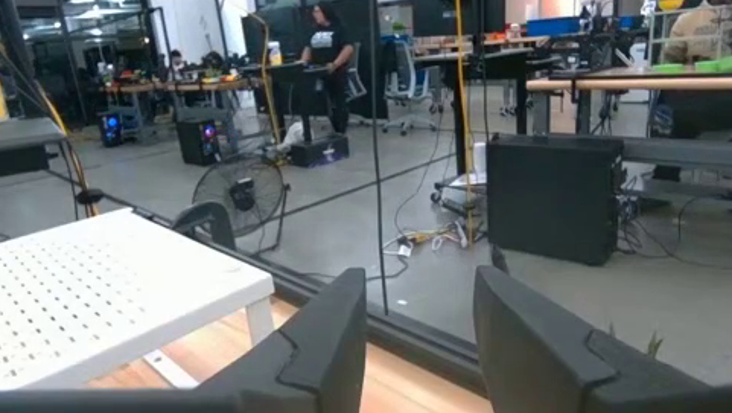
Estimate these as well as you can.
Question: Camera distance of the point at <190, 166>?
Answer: 4.10 meters

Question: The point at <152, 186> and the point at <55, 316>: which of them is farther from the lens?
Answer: the point at <152, 186>

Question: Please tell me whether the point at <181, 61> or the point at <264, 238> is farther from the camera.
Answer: the point at <181, 61>

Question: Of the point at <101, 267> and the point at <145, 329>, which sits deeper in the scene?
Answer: the point at <101, 267>

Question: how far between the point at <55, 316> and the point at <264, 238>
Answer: 2.51 meters

